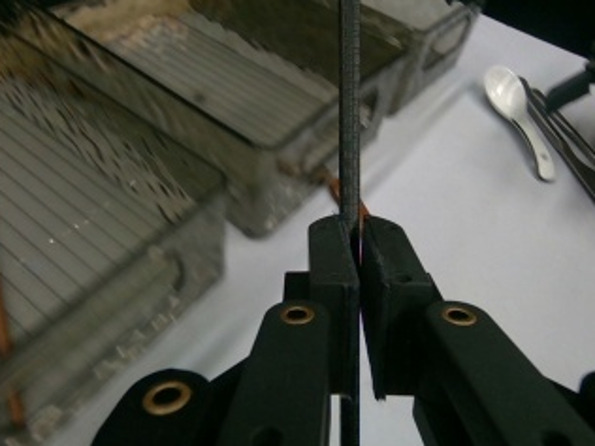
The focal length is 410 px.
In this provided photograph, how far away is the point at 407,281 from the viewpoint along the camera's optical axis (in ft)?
0.253

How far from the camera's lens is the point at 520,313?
247mm

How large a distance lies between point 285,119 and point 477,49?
0.878 feet

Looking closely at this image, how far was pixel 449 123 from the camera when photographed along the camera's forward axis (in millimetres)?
359

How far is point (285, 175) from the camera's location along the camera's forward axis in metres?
0.223

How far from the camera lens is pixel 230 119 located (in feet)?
1.055

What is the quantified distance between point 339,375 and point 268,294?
15.4 centimetres

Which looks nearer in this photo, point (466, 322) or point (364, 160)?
point (466, 322)

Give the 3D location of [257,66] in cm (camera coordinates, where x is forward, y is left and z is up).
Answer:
(36.9, 3.6, 14.0)

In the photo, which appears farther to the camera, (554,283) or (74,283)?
(554,283)

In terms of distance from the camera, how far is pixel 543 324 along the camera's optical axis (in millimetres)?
245

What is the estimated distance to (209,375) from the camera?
0.203 metres

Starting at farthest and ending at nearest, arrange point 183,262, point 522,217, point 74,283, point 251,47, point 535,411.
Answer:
point 251,47, point 522,217, point 74,283, point 183,262, point 535,411

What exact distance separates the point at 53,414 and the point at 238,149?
0.137 metres

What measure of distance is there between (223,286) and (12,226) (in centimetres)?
12.5

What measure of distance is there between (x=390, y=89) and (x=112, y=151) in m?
0.187

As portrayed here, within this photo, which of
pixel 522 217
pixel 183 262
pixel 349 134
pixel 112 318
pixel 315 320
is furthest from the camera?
pixel 522 217

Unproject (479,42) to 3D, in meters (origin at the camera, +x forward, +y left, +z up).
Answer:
(0.459, -0.209, 0.208)

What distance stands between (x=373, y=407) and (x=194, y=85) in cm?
27.7

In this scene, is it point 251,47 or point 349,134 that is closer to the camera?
point 349,134

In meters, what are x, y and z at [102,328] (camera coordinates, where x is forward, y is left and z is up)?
(0.160, 0.075, -0.041)

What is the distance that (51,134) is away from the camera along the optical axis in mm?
282

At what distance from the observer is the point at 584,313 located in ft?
0.831
